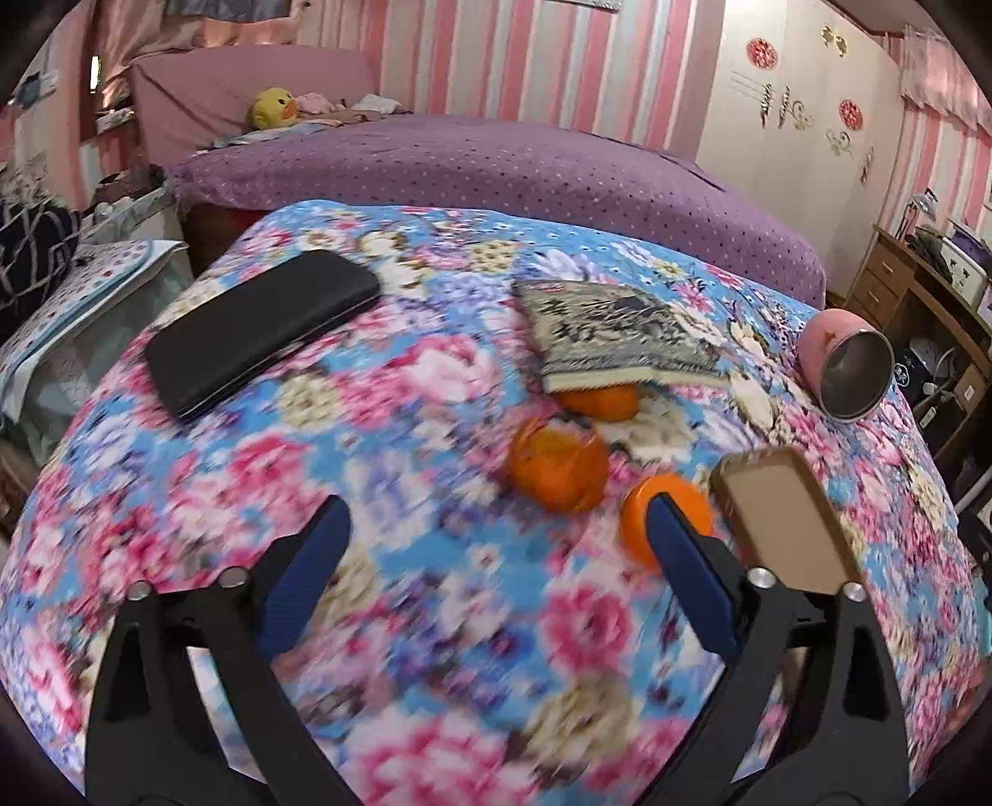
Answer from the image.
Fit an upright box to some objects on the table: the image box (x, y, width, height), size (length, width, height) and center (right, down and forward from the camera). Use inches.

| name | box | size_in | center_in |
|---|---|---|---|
| orange fruit | [506, 419, 103, 94] | [1.5, 1.0, 0.9] | [0.9, 1.1, 5.6] |

